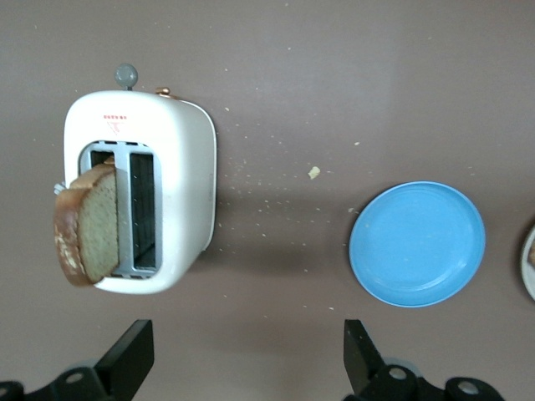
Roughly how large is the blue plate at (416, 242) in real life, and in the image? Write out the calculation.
Actual size ≈ 19.9 cm
Edge pixels: (349, 244), (484, 244)
Apparent size = 484 - 349 = 135 px
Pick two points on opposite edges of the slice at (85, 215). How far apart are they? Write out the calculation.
Actual size ≈ 10.2 cm
Edge pixels: (84, 174), (87, 284)
Apparent size = sqrt((87 - 84)^2 + (284 - 174)^2) = 110 px
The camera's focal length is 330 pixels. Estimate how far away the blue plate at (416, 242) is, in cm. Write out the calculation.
Depth = focal length * actual size / apparent size = 330 * 19.9 / 135 = 48.6 cm
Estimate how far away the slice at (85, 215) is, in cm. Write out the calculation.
Depth = focal length * actual size / apparent size = 330 * 10.2 / 110 = 30.6 cm
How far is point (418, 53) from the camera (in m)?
0.448
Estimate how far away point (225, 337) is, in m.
0.552
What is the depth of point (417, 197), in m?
0.480
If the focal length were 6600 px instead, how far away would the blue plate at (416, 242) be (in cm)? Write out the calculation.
Depth = focal length * actual size / apparent size = 6600 * 19.9 / 135 = 972.9 cm
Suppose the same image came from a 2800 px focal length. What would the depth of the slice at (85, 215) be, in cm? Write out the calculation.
Depth = focal length * actual size / apparent size = 2800 * 10.2 / 110 = 259.6 cm
